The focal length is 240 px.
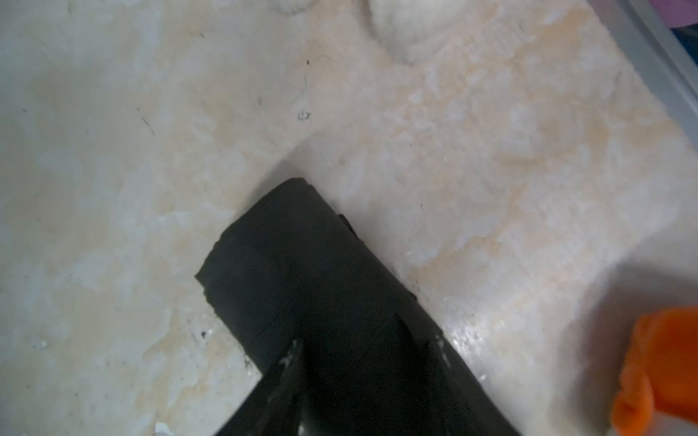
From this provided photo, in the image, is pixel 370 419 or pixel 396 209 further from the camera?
pixel 396 209

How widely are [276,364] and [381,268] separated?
52 millimetres

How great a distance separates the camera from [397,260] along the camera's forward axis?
0.13 meters

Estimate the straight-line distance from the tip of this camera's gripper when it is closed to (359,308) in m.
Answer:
0.01

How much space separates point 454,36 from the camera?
136 millimetres

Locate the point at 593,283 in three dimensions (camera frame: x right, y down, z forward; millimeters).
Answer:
(123, 34, 127)

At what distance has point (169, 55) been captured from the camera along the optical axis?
137mm

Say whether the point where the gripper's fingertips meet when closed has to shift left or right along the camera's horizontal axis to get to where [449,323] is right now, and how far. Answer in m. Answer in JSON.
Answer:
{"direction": "right", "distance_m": 0.047}

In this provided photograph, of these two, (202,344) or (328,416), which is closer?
(328,416)

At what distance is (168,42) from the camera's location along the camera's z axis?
0.14 meters

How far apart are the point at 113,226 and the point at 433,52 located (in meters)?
0.20

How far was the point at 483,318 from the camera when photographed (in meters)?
0.13

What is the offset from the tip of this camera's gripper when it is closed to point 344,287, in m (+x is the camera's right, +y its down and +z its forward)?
(-0.006, -0.022, 0.006)

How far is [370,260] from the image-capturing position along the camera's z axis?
108mm

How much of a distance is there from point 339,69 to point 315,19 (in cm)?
3.0

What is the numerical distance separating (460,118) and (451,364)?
0.11 m

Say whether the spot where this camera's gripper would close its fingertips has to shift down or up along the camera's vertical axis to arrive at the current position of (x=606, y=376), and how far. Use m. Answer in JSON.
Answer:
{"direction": "down", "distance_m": 0.027}

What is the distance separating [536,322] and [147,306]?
205mm

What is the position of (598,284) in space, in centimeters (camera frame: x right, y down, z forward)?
(12.5, 3.5, 12.7)

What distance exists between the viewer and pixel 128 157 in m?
0.13

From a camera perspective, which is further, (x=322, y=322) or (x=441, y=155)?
(x=441, y=155)

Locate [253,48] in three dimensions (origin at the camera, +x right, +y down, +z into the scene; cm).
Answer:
(-5.8, -8.6, 13.7)

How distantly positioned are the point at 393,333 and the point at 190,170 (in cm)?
13.0

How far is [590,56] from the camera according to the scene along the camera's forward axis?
134mm

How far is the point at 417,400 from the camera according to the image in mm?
88
